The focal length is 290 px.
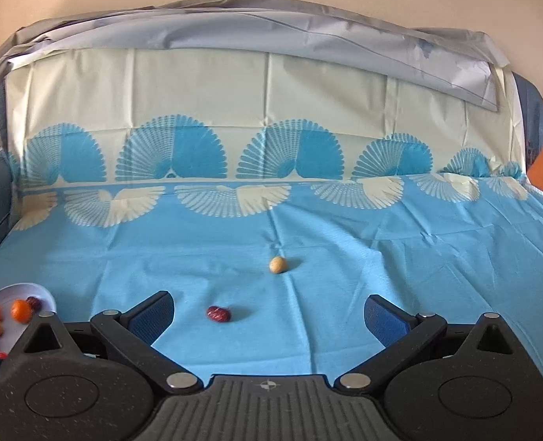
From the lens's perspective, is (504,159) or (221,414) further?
(504,159)

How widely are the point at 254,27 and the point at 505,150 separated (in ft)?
3.139

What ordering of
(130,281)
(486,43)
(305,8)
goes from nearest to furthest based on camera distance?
(130,281), (305,8), (486,43)

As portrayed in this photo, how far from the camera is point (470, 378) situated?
4.9 cm

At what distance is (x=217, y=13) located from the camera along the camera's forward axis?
552mm

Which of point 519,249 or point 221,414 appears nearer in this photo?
point 221,414

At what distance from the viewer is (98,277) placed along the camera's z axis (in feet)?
1.402

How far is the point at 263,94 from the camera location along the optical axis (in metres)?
0.650

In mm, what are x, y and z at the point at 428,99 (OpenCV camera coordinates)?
(450, -351, 708)

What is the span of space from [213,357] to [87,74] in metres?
0.676

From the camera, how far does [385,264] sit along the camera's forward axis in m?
0.461

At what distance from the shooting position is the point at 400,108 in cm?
71.0

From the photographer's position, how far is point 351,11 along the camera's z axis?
27.09 inches

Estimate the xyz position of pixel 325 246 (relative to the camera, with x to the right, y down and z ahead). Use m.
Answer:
(0.096, 0.046, 0.516)

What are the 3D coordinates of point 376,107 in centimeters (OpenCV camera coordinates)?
(27.6, -29.7, 70.1)

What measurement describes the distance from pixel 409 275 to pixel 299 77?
1.654 ft

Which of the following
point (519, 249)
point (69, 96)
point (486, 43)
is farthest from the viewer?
point (486, 43)

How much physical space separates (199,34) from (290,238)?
0.497m

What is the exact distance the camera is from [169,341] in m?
0.339

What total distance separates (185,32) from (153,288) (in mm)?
546

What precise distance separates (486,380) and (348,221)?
1.794 ft

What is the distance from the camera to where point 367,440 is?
1.52 inches

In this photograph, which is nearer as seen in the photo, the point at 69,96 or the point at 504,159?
the point at 69,96
